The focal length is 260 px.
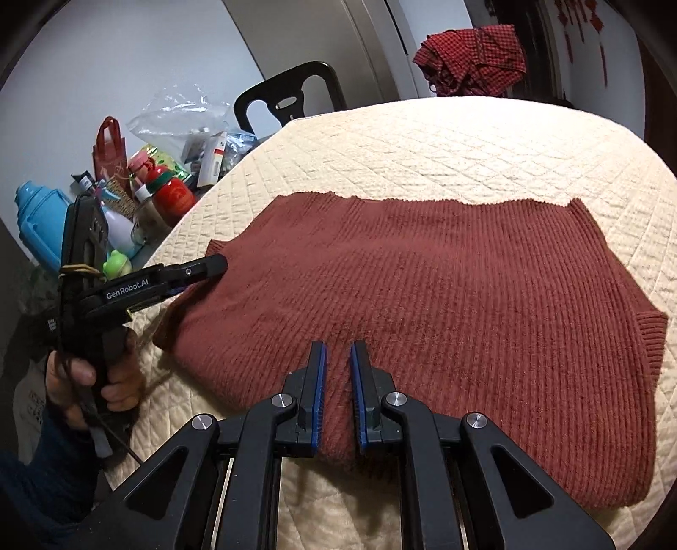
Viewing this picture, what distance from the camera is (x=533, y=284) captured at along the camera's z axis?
113 mm

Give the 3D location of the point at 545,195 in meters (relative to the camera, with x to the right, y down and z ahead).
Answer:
(0.186, -0.079, 0.165)

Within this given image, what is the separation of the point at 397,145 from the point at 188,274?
0.977 feet

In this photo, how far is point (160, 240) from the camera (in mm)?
446

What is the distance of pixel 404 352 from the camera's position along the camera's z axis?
11.8 cm

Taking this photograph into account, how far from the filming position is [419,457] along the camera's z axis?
53 millimetres

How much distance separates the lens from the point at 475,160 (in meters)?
0.230

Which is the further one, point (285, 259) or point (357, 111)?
point (357, 111)

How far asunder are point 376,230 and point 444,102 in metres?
0.431

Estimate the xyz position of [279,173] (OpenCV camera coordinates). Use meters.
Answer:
(-0.089, -0.179, 0.386)

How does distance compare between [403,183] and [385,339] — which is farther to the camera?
[403,183]

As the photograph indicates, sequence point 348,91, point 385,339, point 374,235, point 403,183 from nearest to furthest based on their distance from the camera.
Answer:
point 385,339 → point 374,235 → point 403,183 → point 348,91

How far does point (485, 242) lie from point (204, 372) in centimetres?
20.1

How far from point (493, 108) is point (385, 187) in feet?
1.076

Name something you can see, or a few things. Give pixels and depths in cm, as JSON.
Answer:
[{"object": "plastic bag", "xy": [185, 122], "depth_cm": 42.7}, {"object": "rust-red ribbed sweater", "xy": [423, 296], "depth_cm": 13.5}]

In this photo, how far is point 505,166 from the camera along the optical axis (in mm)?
207

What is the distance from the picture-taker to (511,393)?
0.086 meters

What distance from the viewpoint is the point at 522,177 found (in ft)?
0.619
